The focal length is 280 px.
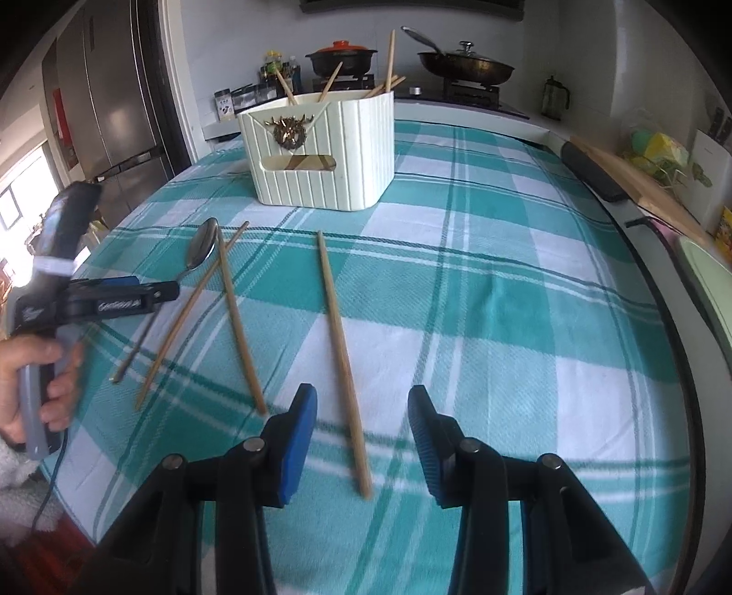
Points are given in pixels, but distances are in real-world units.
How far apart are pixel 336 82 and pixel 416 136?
20.47 inches

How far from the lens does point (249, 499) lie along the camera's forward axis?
5.4 cm

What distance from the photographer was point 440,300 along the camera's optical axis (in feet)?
0.672

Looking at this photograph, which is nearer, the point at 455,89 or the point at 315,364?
the point at 315,364

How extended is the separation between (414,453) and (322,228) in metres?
0.225

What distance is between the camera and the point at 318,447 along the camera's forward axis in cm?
14.3

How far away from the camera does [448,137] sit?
492 mm

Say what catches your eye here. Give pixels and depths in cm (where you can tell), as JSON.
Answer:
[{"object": "green plate", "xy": [714, 284]}, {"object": "fridge", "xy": [115, 105]}, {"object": "holder", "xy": [320, 151], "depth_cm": 24.4}, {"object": "cutting board", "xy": [641, 183]}, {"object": "lone chopstick", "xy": [339, 343], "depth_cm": 18.4}]

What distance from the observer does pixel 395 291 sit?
21.3cm

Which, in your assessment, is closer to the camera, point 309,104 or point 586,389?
point 586,389

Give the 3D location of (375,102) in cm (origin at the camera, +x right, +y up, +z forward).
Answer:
(1.5, 20.9, 21.7)

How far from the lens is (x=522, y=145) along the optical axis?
0.492 meters

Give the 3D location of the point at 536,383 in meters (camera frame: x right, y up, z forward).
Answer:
(0.115, -0.044, 0.154)

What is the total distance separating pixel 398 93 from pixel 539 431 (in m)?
0.875

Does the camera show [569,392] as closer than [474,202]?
Yes

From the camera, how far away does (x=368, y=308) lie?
0.669 feet

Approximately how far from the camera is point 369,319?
198 mm

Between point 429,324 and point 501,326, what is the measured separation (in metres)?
0.054
